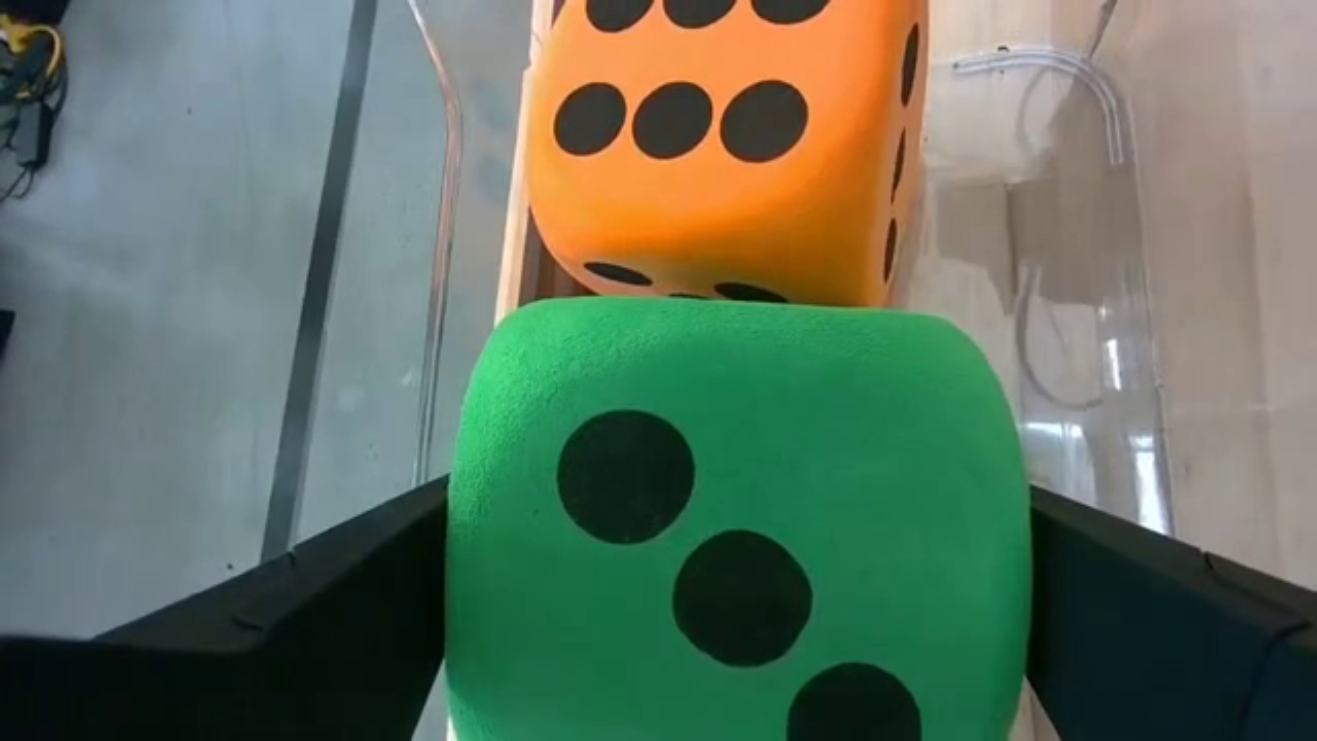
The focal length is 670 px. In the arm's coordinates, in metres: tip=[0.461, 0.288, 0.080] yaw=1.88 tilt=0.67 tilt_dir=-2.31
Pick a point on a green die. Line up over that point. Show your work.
Green die: pixel (733, 556)
Where the gripper would land: (725, 493)
Gap right in the image: about 0.009 m
Gap up in the image: about -0.009 m
Image right, in the arm's axes = (cos(yaw), sin(yaw)) = (cos(1.88), sin(1.88)) = (-0.304, 0.953)
Image up, in the arm's axes = (-sin(yaw), cos(yaw)) = (-0.953, -0.304)
Move = gap right * image right + gap up * image up = 0.009 * (-0.304, 0.953) + (-0.009) * (-0.953, -0.304) = (0.006, 0.011) m
Goal = tip + move = (0.461, 0.288) + (0.006, 0.011) = (0.467, 0.299) m
Distance to move = sqrt(0.006^2 + 0.011^2) = 0.013 m
Lined up before moving (within 0.02 m)? 0.013 < 0.02, so yes
